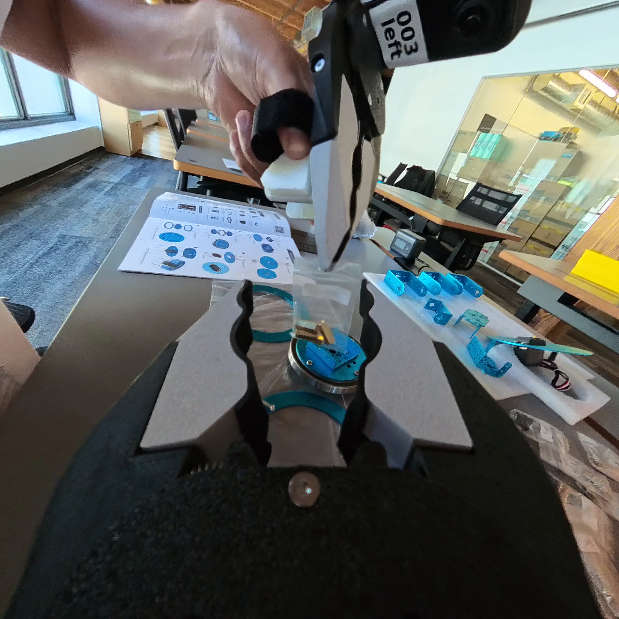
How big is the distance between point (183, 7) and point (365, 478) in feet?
0.983

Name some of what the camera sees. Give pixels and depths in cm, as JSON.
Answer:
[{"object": "round blue plate", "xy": [344, 375], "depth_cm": 26.5}, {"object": "bag", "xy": [323, 301], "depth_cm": 14.7}, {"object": "instruction sheet", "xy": [207, 241], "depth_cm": 48.0}, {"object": "white foam tray", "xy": [418, 311], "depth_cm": 46.3}]

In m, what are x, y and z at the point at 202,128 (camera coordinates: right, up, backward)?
(-0.973, 1.643, -2.357)

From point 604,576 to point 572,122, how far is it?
16.413 feet

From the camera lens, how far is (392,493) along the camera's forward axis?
49mm

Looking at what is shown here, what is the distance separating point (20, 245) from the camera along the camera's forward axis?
156.2 centimetres

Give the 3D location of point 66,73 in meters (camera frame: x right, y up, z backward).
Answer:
(-0.236, 0.228, -0.252)

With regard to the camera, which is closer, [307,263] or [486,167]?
[307,263]

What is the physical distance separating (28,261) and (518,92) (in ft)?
19.210

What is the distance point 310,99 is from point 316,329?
0.127 meters

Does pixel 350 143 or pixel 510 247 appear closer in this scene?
pixel 350 143

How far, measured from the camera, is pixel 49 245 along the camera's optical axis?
1625mm

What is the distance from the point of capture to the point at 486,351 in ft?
1.243

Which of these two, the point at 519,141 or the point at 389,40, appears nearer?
the point at 389,40

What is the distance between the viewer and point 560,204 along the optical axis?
3.329 metres

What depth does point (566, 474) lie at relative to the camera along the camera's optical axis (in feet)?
0.833

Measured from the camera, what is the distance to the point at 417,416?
67 millimetres

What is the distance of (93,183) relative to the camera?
8.723ft
